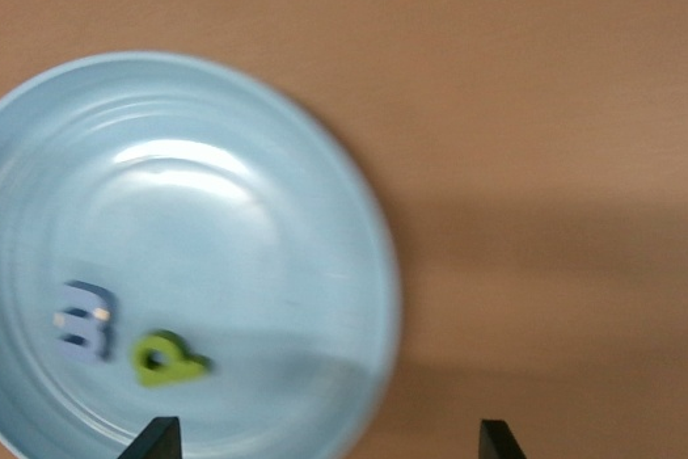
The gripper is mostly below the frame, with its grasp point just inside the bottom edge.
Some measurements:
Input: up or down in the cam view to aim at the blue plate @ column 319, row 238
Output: up
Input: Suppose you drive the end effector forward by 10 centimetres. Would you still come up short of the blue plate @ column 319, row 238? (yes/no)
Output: no
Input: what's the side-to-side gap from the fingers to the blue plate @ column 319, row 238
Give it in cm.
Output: left by 0.8 centimetres
